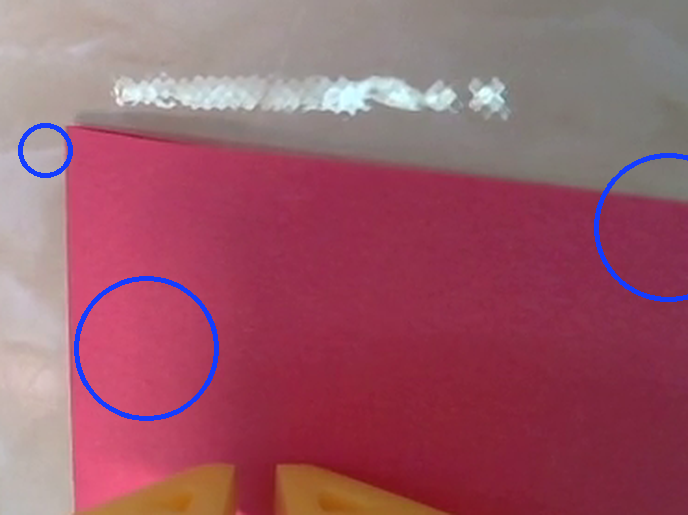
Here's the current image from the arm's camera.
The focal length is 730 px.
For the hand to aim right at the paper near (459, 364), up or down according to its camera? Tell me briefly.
Should be up.
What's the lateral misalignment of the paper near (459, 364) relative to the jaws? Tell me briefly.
About 21 mm right.
